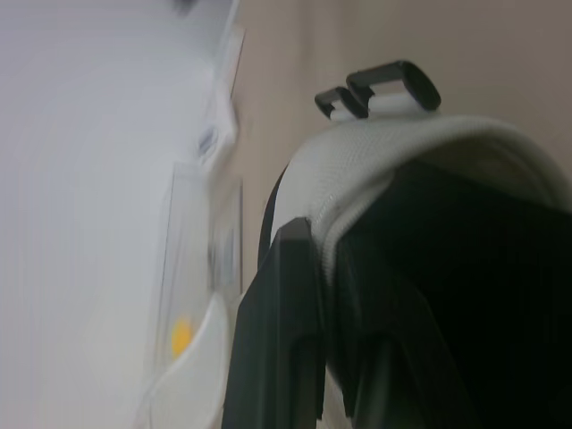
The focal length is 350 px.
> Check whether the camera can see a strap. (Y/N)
Y
